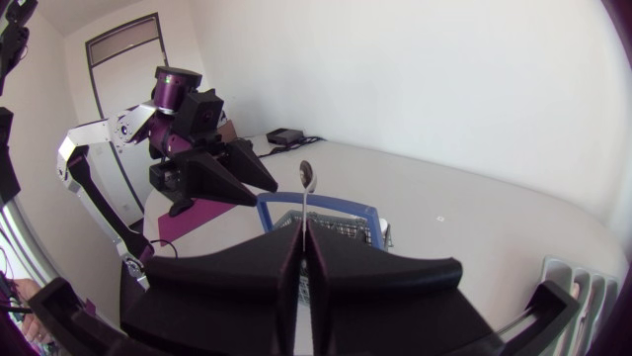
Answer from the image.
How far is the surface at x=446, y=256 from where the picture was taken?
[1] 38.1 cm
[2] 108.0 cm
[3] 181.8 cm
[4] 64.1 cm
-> 1
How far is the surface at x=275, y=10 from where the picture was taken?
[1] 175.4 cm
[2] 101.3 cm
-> 2
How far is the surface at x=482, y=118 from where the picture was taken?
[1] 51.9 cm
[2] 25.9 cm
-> 1
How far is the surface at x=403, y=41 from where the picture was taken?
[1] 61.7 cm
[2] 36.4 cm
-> 1
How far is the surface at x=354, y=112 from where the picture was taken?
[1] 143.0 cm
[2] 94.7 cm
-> 2
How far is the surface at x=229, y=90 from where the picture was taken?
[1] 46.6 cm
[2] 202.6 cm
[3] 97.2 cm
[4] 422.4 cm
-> 2
